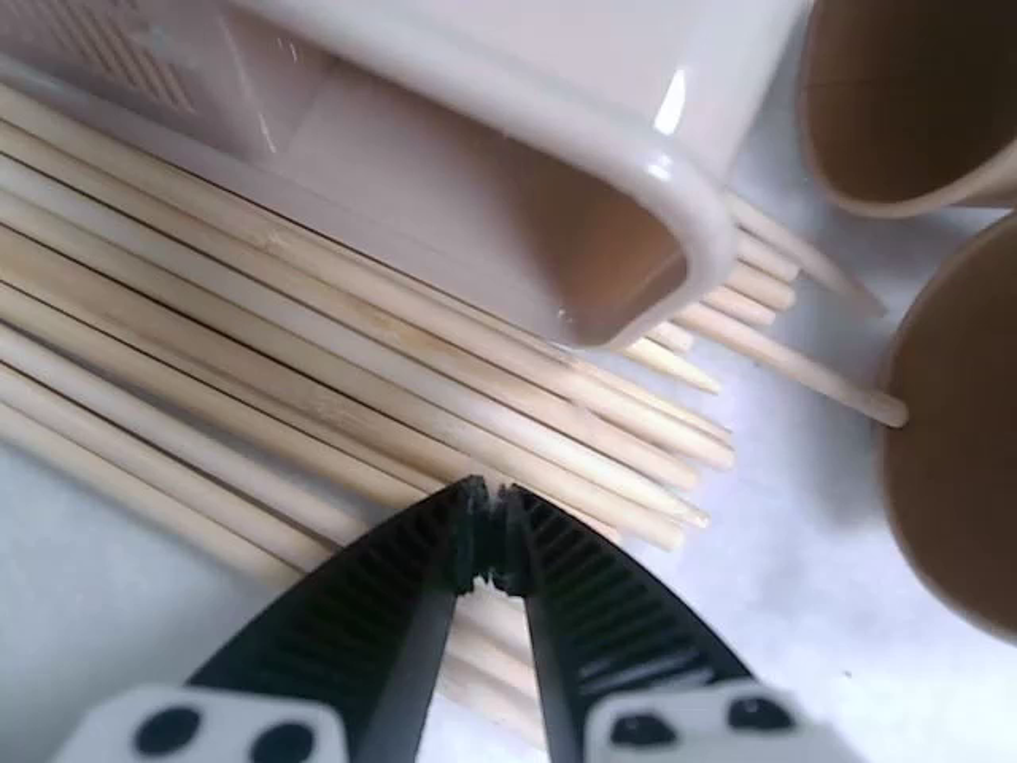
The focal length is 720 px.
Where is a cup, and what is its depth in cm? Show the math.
Pixel: (951, 461)
Edge pixels: (948, 261), (948, 603)
Size in the image = 603 - 261 = 342 px
True size ≈ 7.3 cm
Depth = focal length * true size / size in the image = 720 * 7.3 / 342 = 15.4 cm
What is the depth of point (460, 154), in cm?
16.4
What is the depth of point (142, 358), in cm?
15.1
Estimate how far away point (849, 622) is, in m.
0.162
